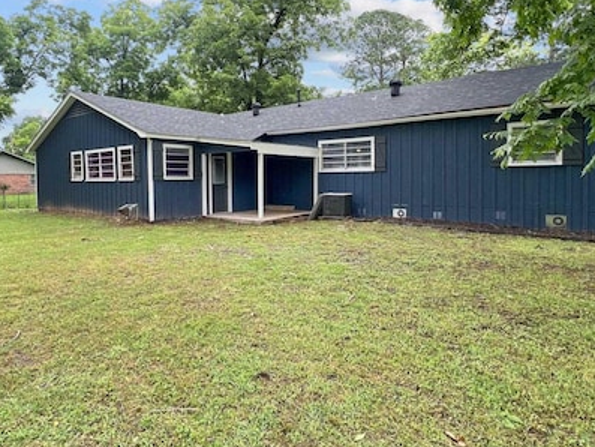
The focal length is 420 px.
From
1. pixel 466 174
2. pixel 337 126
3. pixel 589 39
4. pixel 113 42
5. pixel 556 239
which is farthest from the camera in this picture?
pixel 113 42

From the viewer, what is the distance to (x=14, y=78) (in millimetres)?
24880

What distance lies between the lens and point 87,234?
8901 millimetres

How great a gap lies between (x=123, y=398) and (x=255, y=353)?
98cm

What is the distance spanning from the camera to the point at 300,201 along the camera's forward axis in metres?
13.1

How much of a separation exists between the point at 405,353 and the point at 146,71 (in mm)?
28254

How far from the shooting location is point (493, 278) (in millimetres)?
5408

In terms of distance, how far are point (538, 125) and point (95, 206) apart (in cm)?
1205

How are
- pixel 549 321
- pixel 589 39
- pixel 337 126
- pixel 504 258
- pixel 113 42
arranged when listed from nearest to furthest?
pixel 549 321 < pixel 589 39 < pixel 504 258 < pixel 337 126 < pixel 113 42

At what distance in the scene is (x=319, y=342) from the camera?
135 inches

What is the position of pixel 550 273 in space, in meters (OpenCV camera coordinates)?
(3.24, 0.61, 5.67)

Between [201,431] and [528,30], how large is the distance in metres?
5.65

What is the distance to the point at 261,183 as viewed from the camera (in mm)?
10730

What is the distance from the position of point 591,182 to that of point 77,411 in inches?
371

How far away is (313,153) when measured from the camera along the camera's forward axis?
39.3ft

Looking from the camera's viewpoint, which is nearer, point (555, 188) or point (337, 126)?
point (555, 188)

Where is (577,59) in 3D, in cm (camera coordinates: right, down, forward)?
(322, -192, 490)

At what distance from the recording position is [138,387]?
2688 millimetres

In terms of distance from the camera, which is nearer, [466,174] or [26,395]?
[26,395]

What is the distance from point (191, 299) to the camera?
445 centimetres

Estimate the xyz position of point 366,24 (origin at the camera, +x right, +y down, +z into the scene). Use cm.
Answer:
(480, -1414, 2889)

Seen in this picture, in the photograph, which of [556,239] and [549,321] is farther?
[556,239]

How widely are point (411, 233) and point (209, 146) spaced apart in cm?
618
